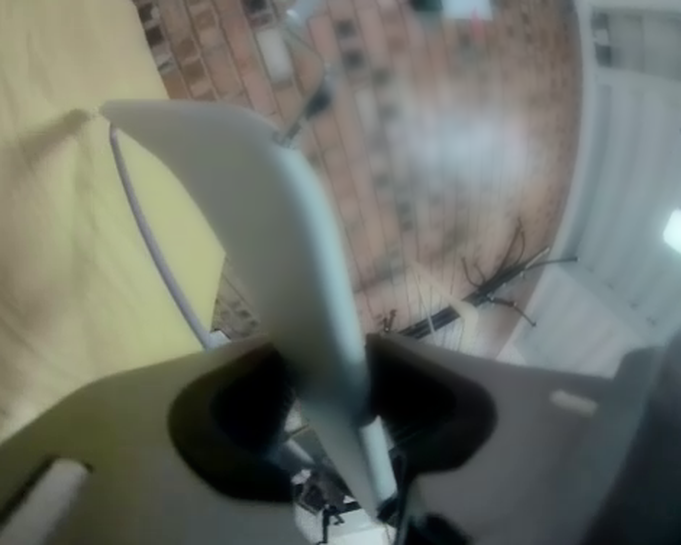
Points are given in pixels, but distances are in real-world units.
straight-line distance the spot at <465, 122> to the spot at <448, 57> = 205 millimeters
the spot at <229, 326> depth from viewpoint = 795 millimeters
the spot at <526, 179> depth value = 746 millimeters
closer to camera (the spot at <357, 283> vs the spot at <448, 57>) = the spot at <448, 57>
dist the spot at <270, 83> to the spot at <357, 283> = 688 millimeters
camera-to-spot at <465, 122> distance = 521 millimeters
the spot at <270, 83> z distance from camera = 345 millimeters
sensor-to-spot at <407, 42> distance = 343 millimeters
